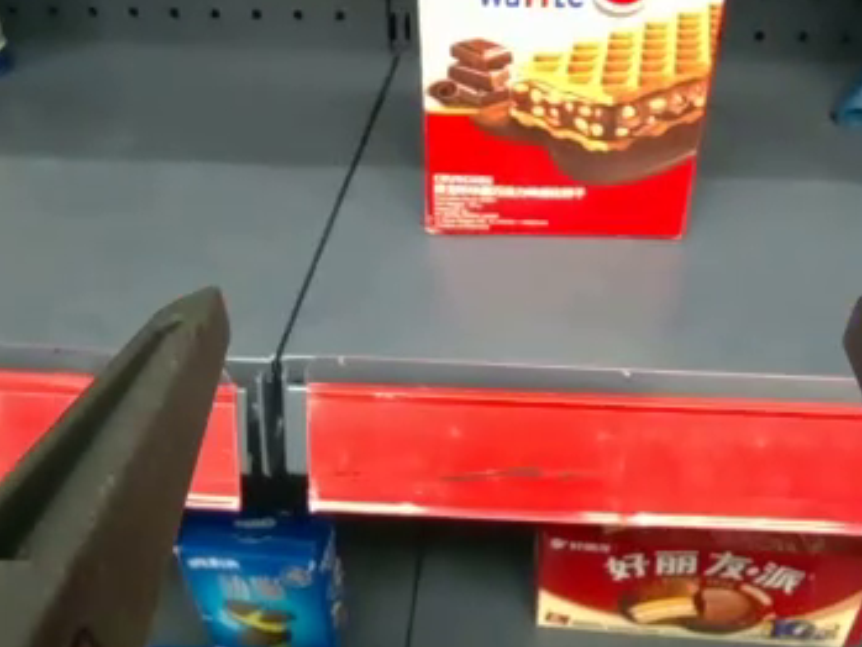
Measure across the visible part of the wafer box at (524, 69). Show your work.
Real size ≈ 10.8 cm
Edges: (421, 69), (715, 69)
Apparent size = 715 - 421 = 294 px
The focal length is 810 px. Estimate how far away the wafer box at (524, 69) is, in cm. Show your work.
Distance = focal length · real size / apparent size = 810 · 10.8 / 294 = 29.8 cm
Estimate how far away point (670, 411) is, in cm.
25.6
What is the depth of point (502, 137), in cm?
30.5
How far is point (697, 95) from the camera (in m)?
0.30
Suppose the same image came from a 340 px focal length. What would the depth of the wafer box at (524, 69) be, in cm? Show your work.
Distance = focal length · real size / apparent size = 340 · 10.8 / 294 = 12.5 cm
